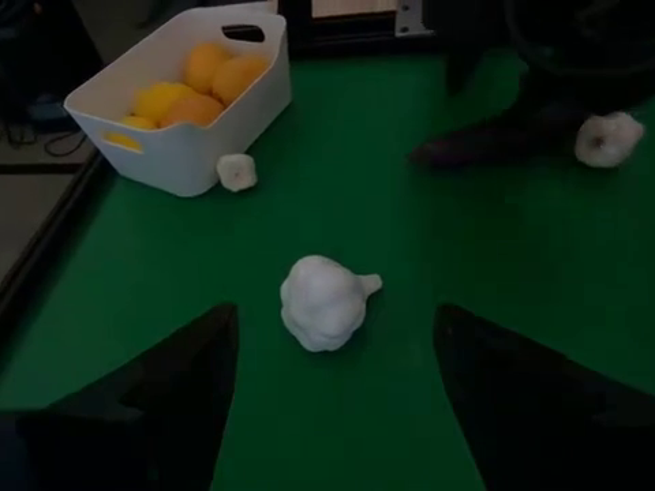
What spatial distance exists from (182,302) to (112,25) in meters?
3.020

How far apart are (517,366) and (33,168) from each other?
7.398ft

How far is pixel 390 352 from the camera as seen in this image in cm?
28.7

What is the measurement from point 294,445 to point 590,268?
22.7cm

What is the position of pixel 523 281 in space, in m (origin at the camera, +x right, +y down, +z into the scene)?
(0.132, 0.025, 0.306)

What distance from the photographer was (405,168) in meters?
0.390

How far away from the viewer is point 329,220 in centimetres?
36.3

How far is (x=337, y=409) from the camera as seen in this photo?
0.268 metres

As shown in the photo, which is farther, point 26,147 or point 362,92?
point 26,147

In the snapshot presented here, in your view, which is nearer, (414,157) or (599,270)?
(599,270)

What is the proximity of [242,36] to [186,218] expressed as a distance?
0.216 meters

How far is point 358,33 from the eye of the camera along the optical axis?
1.712 ft

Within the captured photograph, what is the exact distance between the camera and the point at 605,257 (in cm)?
31.0

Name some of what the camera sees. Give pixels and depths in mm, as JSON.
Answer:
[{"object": "garlic bulb", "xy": [325, 300], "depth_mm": 260}]

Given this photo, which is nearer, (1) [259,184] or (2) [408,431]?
(2) [408,431]

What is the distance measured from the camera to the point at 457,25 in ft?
0.852

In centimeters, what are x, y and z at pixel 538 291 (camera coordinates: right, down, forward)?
(14.0, 3.0, 30.0)

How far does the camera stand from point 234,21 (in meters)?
0.460
